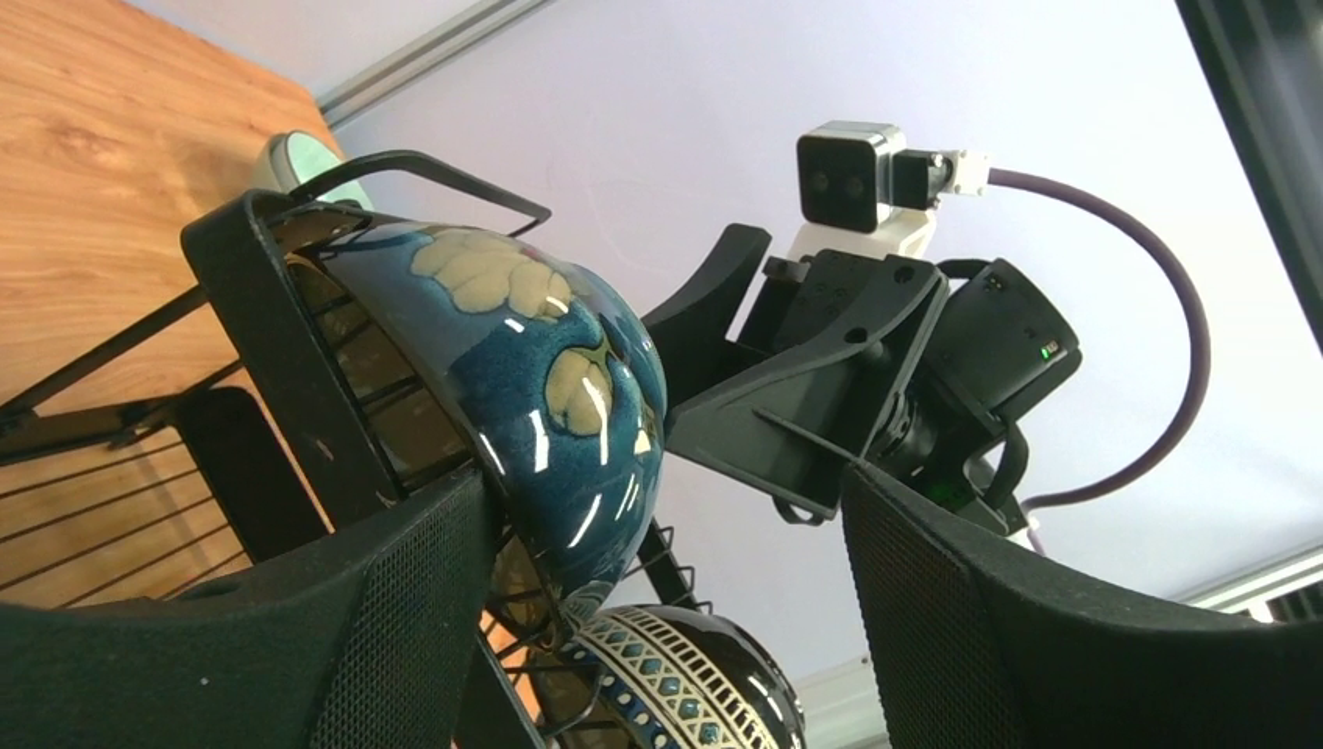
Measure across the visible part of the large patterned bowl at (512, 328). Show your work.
Real size: about 9.4 cm
Edge pixels: (395, 225), (633, 554)
Size in pixels = sqrt((633 - 395)^2 + (554 - 225)^2) = 406 px
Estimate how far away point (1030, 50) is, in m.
0.768
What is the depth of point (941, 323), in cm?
31.5
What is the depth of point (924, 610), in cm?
9.7
